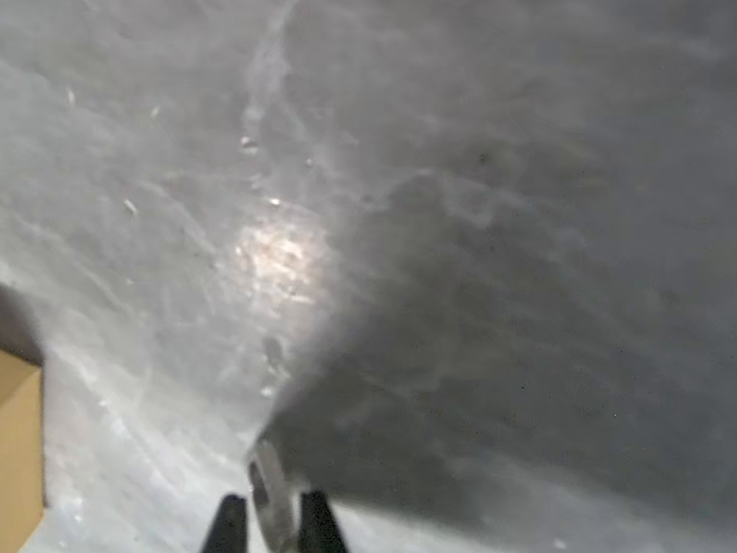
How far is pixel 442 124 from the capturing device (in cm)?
7.3

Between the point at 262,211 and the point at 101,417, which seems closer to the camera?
the point at 262,211

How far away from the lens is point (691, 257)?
3.02 inches

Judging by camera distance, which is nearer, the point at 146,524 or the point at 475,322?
the point at 475,322

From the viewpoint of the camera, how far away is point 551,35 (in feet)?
0.220

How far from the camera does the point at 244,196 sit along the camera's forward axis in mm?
81

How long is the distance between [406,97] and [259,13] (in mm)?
23

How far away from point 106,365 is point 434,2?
0.282 ft

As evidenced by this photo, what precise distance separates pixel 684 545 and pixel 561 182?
5.8 centimetres

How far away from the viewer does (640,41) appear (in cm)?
6.6

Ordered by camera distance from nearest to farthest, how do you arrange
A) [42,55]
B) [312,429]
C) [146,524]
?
1. [42,55]
2. [312,429]
3. [146,524]

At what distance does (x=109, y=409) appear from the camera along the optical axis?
4.21 inches

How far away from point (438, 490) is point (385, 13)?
7.4 cm

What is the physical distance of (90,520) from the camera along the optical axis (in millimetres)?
125

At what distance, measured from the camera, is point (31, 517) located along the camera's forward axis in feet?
0.394

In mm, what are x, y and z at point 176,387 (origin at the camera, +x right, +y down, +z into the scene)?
(-38, 20, 101)

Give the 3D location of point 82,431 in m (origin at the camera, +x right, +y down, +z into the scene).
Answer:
(-0.064, 0.033, 0.112)

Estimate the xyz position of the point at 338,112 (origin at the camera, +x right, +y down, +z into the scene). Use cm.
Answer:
(-0.4, -2.2, 7.4)

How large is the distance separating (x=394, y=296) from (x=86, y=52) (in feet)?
0.199

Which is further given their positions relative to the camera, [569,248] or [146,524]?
[146,524]

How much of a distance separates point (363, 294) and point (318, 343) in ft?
0.040

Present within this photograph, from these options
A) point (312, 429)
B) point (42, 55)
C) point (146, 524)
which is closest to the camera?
point (42, 55)

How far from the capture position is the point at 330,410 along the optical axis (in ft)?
0.317
